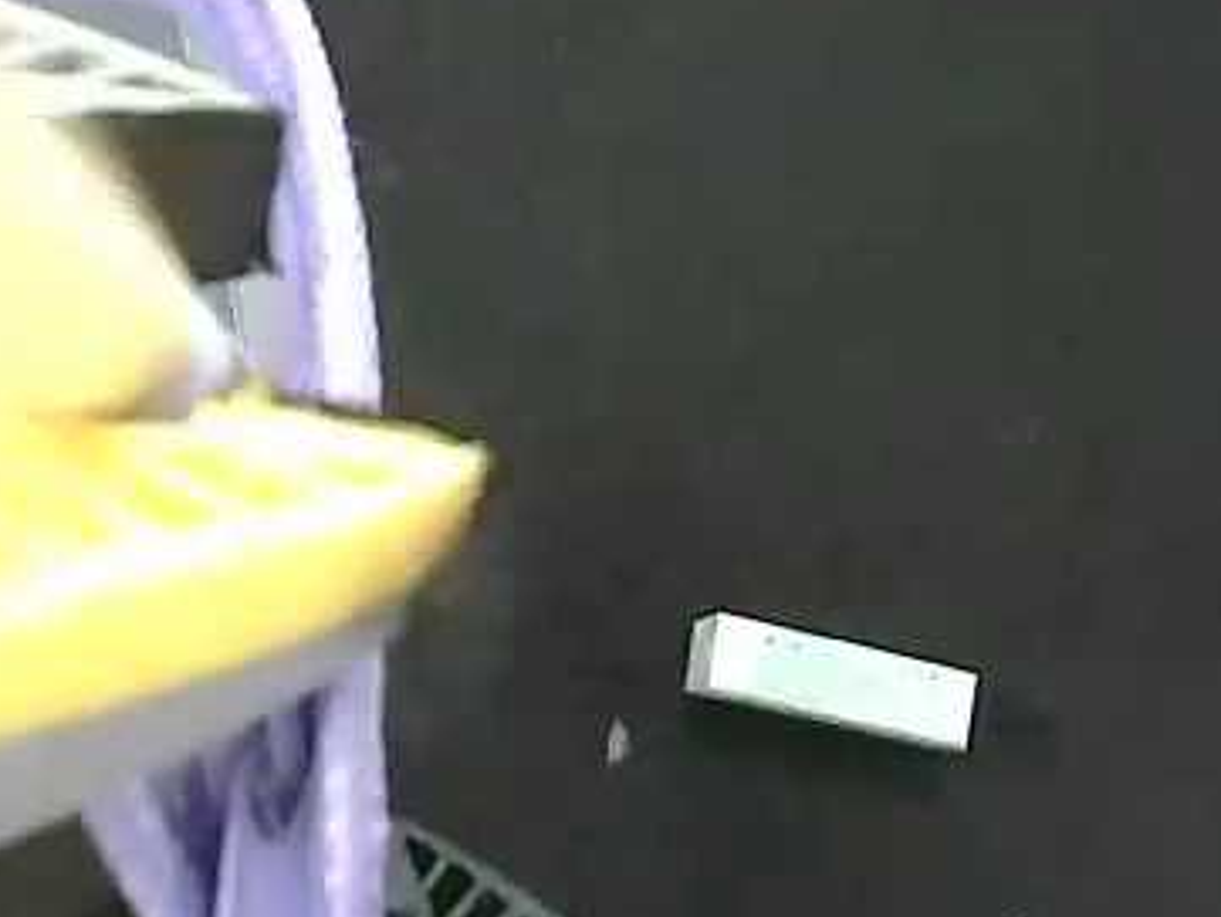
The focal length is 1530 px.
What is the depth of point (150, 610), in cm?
7.9
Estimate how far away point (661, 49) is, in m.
0.358
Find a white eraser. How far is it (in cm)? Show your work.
Pixel: (749, 661)
Edge pixels: (690, 649), (971, 712)
Apparent size = √((971 − 690)² + (712 − 649)²) = 288 px
True size ≈ 6.3 cm
Depth = focal length × true size / apparent size = 1530 × 6.3 / 288 = 33.5 cm
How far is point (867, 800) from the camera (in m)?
0.335
